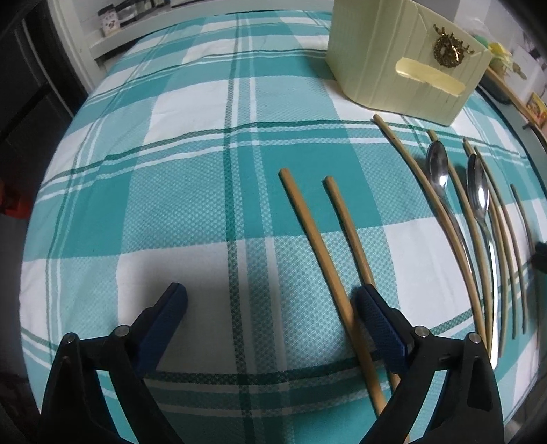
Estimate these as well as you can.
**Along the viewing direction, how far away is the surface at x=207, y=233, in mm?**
122

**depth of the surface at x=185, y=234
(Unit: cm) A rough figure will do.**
12

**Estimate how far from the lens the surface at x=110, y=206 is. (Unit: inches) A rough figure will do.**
5

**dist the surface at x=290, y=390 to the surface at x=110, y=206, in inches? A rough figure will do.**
7

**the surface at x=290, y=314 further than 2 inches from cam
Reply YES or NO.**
YES

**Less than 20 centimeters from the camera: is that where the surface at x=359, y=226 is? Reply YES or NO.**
YES

